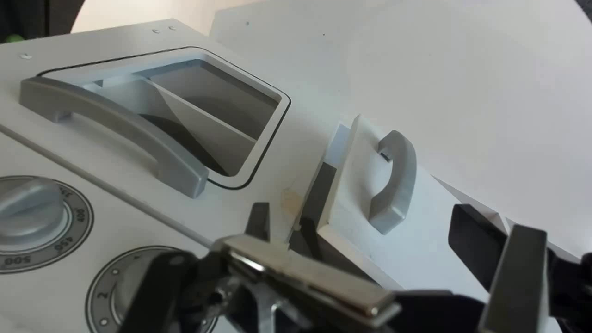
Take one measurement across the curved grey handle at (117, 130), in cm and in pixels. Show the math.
Physical size ≈ 12.4 cm
Endpoints: (24, 79), (206, 179)
Size in the image = √((206 − 24)² + (179 − 79)²) = 208 px
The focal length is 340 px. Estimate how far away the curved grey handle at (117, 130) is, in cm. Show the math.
Depth = focal length × physical size ÷ size in the image = 340 × 12.4 ÷ 208 = 20.3 cm
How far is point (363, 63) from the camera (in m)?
0.468
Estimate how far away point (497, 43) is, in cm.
41.7
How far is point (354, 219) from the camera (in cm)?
20.1
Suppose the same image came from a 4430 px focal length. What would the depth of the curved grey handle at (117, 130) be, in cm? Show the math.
Depth = focal length × physical size ÷ size in the image = 4430 × 12.4 ÷ 208 = 264.1 cm
